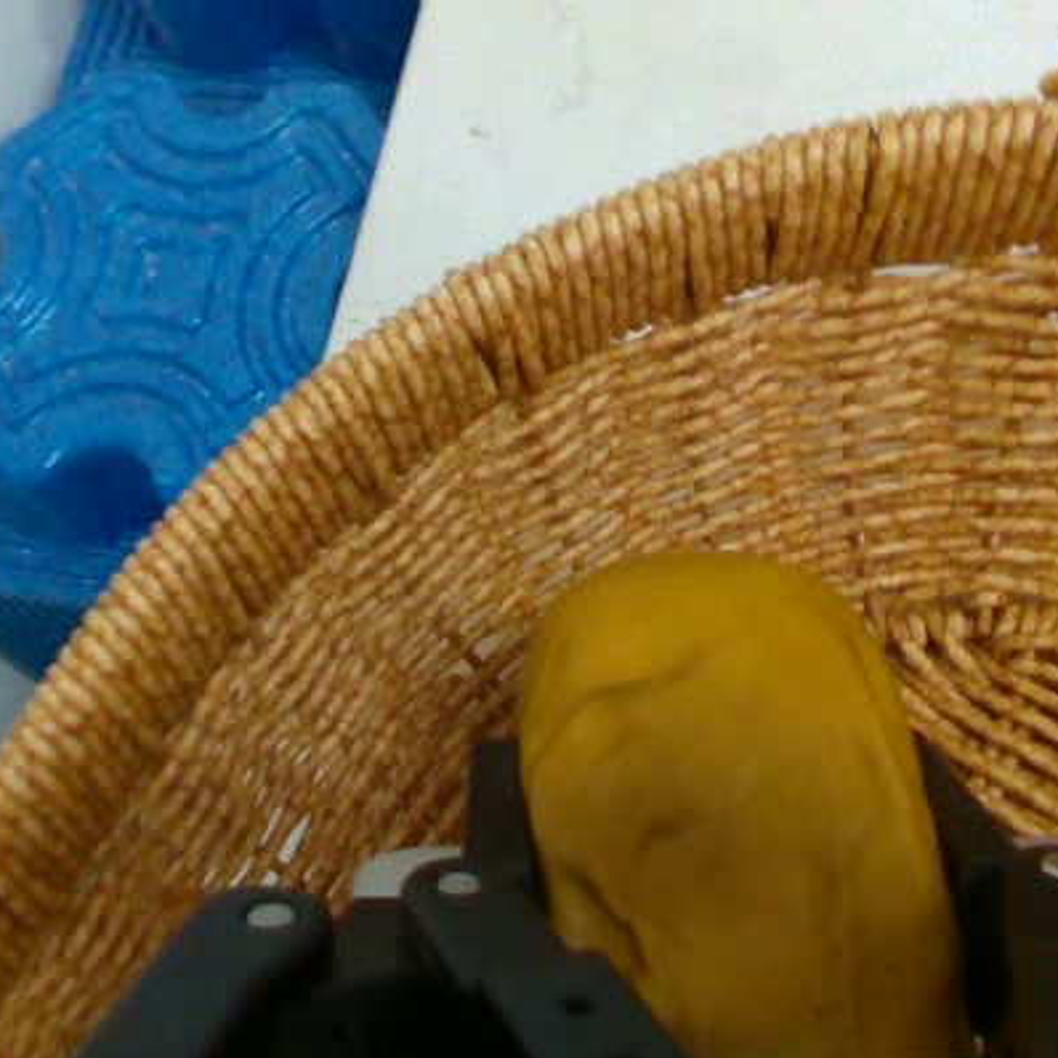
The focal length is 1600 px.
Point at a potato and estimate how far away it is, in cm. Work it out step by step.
Location: (735, 825)
Edges: (537, 862), (922, 784)
Apparent size = √((922 - 537)² + (862 - 784)²) = 393 px
Physical size ≈ 3.9 cm
Depth = focal length × physical size / apparent size = 1600 × 3.9 / 393 = 15.9 cm
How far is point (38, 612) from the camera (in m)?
0.429
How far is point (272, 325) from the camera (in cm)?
37.9
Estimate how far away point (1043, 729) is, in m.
0.245
